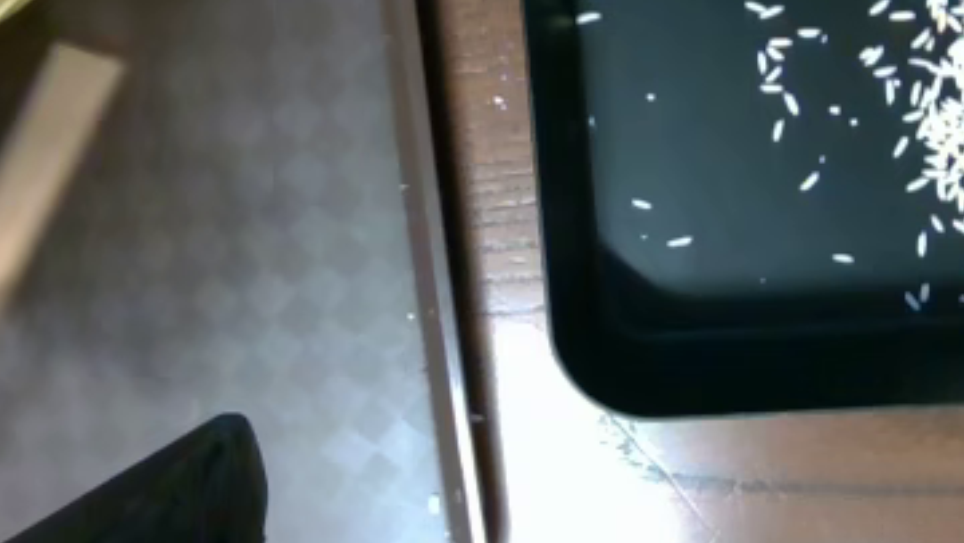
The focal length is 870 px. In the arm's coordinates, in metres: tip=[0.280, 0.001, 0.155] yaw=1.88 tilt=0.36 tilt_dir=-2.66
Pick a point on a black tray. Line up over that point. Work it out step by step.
Black tray: pixel (718, 324)
Going straight down, the gripper lands at: (646, 245)
Offset right in the image ≈ 0.022 m
Offset up in the image ≈ -0.024 m
Image right, in the arm's axes = (cos(yaw), sin(yaw)) = (cos(1.88), sin(1.88)) = (-0.304, 0.953)
Image up, in the arm's axes = (-sin(yaw), cos(yaw)) = (-0.953, -0.304)
Move = offset right × image right + offset up × image up = 0.022 × (-0.304, 0.953) + (-0.024) × (-0.953, -0.304) = (0.016, 0.028) m
Goal = tip + move = (0.280, 0.001) + (0.016, 0.028) = (0.296, 0.029) m
Length of the move = √(0.016² + 0.028²) = 0.032 m
Lined up to begin with (within 0.02 m)? 0.032 ≥ 0.02, so no
